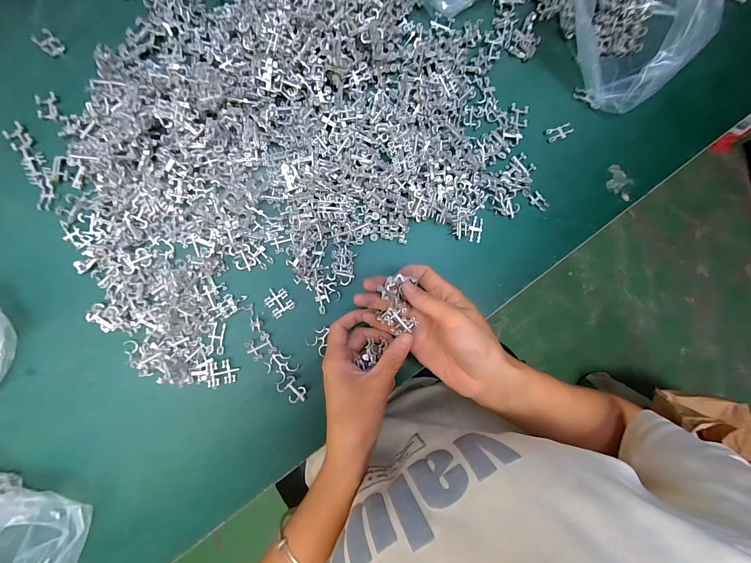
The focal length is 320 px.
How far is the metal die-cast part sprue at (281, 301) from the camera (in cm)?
34.5
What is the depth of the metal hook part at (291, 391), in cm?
33.6
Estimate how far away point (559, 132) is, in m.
0.377
